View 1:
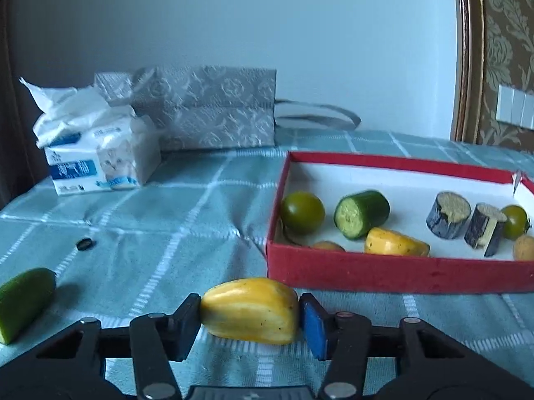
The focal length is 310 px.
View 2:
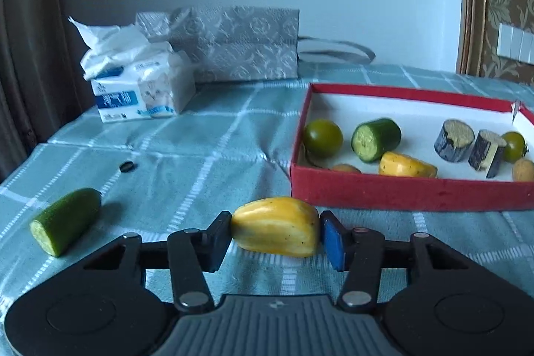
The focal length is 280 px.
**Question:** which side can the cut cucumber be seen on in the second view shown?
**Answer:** left

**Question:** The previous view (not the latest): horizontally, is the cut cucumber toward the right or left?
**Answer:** left

